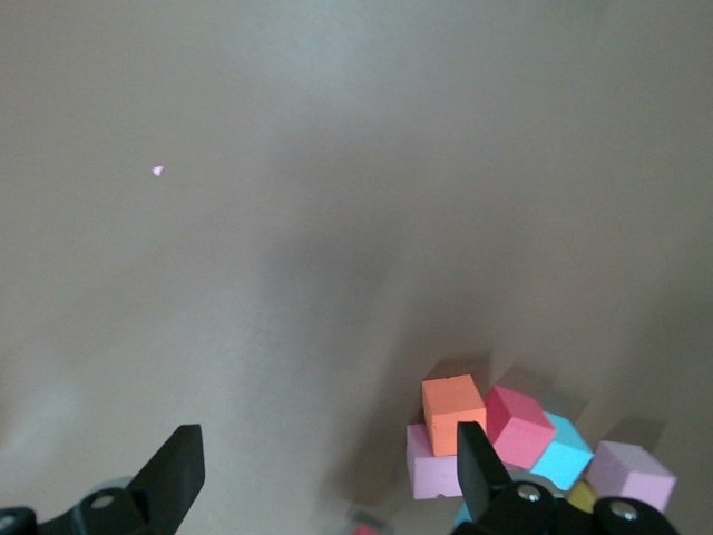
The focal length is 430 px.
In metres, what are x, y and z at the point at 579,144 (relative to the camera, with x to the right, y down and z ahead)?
(0.220, -0.125, 0.428)

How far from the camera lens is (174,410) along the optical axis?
510 millimetres

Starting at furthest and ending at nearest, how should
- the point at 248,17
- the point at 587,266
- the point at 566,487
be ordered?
the point at 566,487, the point at 587,266, the point at 248,17

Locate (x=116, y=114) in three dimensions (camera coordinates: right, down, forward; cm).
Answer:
(-22.4, -14.3, 39.4)

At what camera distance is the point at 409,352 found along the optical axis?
19.67 inches

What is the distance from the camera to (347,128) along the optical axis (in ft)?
1.35

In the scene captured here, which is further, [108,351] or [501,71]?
[108,351]

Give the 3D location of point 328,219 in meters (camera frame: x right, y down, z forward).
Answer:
(-0.032, -0.051, 0.440)

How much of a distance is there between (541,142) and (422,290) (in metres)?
0.19

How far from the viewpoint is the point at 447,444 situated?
1.543 feet

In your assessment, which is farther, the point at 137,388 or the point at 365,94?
the point at 137,388

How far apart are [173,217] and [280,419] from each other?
267mm

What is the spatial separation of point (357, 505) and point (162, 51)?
57.5 cm

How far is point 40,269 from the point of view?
440mm

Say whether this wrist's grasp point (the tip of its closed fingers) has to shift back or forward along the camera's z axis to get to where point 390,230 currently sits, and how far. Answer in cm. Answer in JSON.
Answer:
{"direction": "forward", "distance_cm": 28.4}

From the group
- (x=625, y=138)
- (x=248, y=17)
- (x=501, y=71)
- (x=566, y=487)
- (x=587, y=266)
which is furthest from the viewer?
(x=566, y=487)

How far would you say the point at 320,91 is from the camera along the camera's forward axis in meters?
0.40

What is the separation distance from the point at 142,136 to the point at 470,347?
410mm

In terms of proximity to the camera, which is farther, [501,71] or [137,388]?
[137,388]

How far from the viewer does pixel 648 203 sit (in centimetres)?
45.4

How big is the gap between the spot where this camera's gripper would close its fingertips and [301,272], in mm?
304

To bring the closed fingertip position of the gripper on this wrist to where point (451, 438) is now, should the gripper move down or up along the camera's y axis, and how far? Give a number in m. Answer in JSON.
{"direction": "down", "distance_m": 0.125}

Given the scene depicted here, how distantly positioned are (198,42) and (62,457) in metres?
0.51

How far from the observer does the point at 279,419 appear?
52.2cm

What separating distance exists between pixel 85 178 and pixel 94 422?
0.29m

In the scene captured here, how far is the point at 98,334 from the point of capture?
470mm

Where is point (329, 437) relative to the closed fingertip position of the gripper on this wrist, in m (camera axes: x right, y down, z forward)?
(-0.027, 0.150, 0.372)
